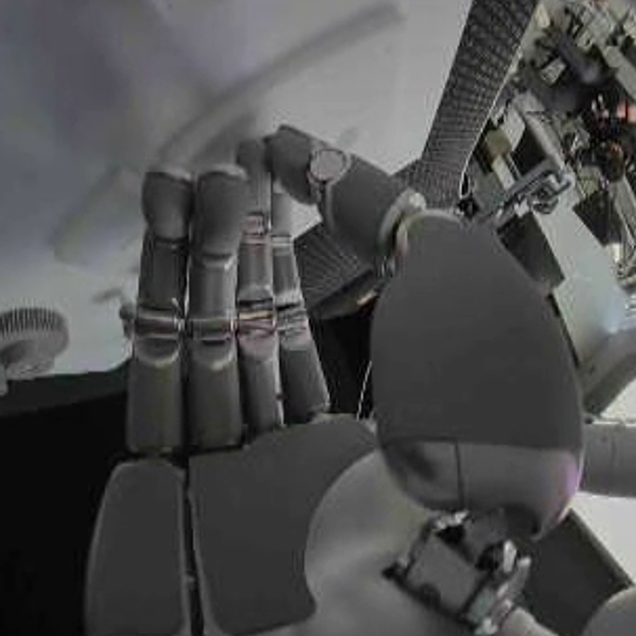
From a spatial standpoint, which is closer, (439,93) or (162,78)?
(162,78)

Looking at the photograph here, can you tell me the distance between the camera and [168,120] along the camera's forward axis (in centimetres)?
8.5

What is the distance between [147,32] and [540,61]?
289.5cm

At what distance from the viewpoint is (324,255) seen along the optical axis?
0.365 meters

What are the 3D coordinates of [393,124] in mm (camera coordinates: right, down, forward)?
(50, -102, 165)

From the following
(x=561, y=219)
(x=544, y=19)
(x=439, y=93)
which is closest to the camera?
(x=439, y=93)

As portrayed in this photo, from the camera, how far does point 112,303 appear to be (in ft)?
0.559

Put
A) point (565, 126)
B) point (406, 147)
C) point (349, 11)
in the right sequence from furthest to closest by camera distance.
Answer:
1. point (565, 126)
2. point (406, 147)
3. point (349, 11)

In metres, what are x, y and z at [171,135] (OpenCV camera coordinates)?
(-0.058, -0.054, 0.091)

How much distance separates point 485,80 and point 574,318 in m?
3.527

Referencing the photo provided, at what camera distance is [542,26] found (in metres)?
1.131

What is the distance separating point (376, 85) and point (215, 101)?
83mm

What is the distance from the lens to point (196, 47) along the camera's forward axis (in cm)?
6.7

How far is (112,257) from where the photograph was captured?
0.424 ft

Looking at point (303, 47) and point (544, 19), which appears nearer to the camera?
point (303, 47)

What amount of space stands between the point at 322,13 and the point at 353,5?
13mm

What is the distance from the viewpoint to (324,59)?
0.093 metres

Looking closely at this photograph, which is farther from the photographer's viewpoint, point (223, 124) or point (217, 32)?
point (223, 124)

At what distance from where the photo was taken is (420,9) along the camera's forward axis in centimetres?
8.8

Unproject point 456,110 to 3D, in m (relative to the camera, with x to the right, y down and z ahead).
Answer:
(0.122, -0.142, 0.199)

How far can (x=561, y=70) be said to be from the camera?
1.361 meters

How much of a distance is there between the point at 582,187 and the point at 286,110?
11.129 ft

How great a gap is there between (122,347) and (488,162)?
4.624 feet
